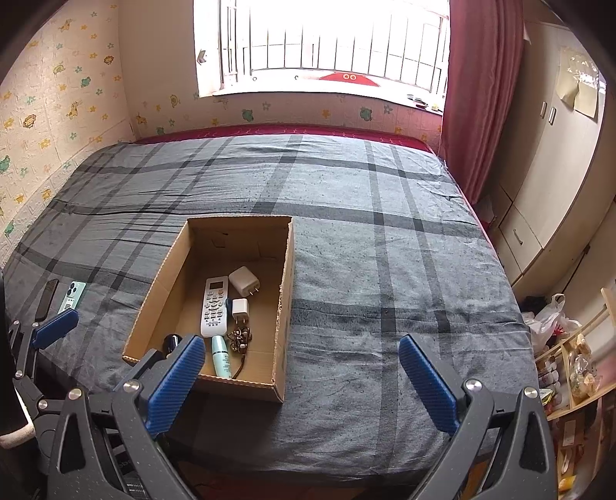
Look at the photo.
[request] How far from the open cardboard box @ (287, 269) is the white remote @ (215, 308) in cm? Number only.
[reply] 15.6
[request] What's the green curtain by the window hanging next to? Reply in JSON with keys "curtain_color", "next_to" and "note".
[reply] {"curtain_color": "dark pink", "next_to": "a pale wardrobe", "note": "the curtain isn't green"}
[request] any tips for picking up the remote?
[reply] Grip it by its long sides and keep the fingers off the buttons and screen.
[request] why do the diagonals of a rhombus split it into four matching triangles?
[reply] They bisect each other at right angles, so all four triangles have the same side lengths.
[request] So how far away from us is pixel (285, 389) in this picture in cm? Number only.
[reply] 32.5
[request] how far away is the open cardboard box @ (287, 269) from the camera in this shot
(Unit: cm) Number only.
[reply] 35.2
[request] how far away is the grey plaid bed @ (385, 269) from the camera in this shot
(Unit: cm) Number only.
[reply] 48.4
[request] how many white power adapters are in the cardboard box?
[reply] Two adapters
